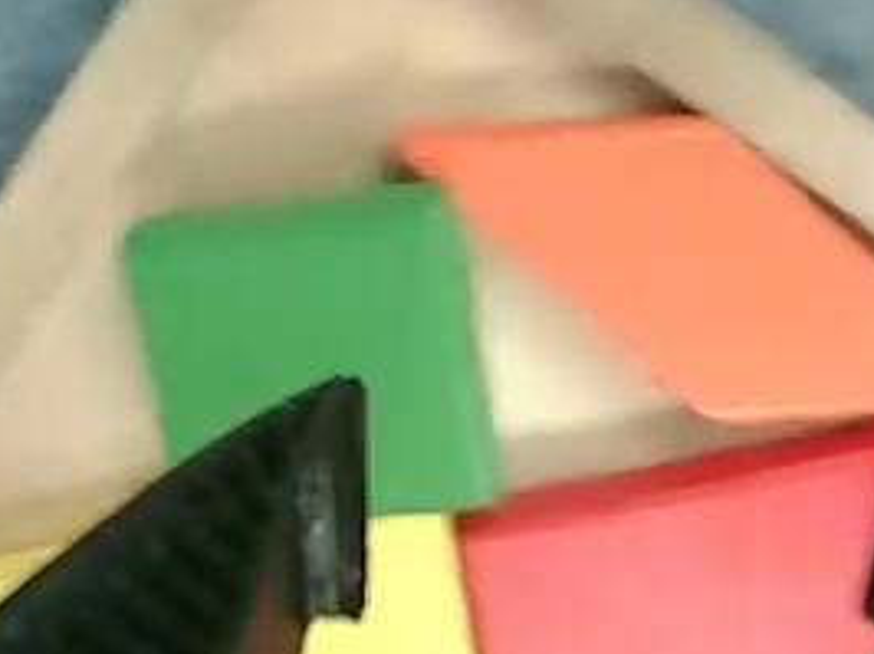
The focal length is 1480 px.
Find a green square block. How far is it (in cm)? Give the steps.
Position in the image: (261, 300)
Endpoints: (156, 381), (473, 341)
Size in pixels = √((473 − 156)² + (381 − 341)²) = 320 px
Physical size ≈ 3.5 cm
Depth = focal length × physical size / size in pixels = 1480 × 3.5 / 320 = 16.2 cm
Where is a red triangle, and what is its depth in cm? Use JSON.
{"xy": [671, 612], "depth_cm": 16.8}
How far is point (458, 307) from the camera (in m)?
0.160
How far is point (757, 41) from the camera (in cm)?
15.7
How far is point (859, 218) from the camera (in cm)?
16.1
